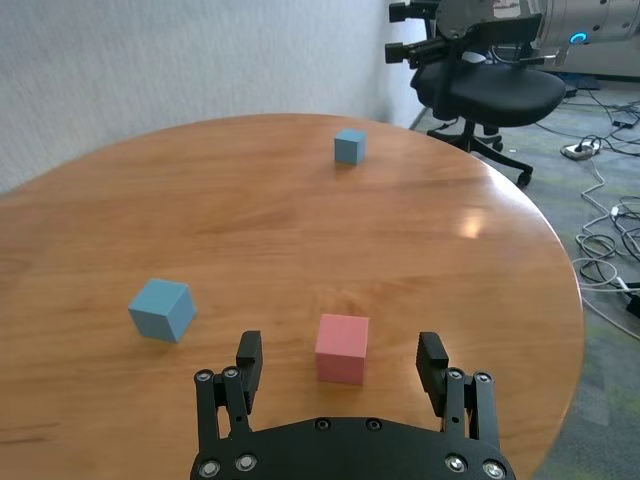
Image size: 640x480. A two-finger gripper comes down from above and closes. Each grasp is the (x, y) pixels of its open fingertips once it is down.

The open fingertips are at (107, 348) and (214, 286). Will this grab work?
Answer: Yes

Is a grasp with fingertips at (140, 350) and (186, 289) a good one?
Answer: Yes

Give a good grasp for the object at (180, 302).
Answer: [[126, 310], [214, 321]]

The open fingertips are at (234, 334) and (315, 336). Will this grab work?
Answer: No

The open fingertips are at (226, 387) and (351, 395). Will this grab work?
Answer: No

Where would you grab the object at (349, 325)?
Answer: [[303, 353], [382, 361]]

